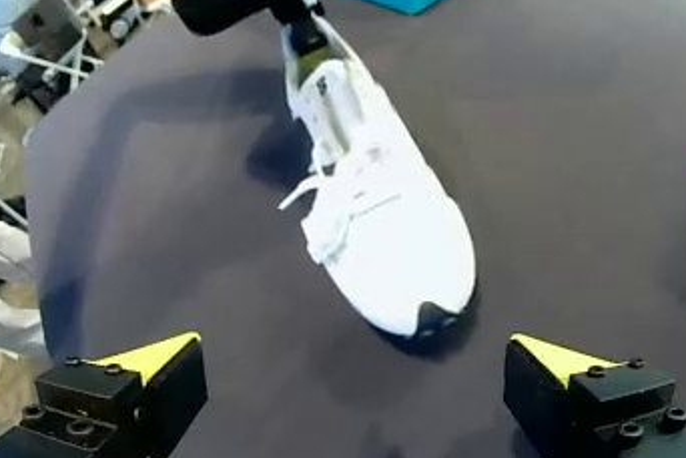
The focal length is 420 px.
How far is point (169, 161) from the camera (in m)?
0.507
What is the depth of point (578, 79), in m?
0.396
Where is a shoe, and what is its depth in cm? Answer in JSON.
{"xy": [384, 227], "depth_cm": 26.7}
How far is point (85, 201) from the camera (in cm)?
52.1
